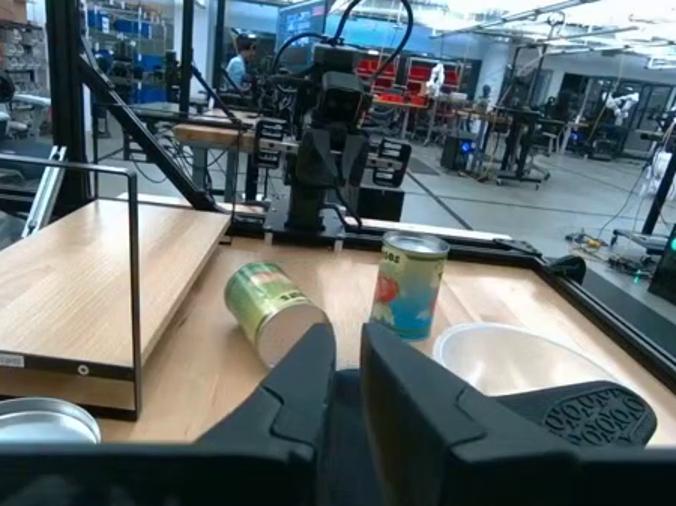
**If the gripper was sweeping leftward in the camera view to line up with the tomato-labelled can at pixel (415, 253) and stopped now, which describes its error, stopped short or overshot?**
overshot

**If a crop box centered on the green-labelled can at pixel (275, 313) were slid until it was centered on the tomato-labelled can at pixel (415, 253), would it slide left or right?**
right

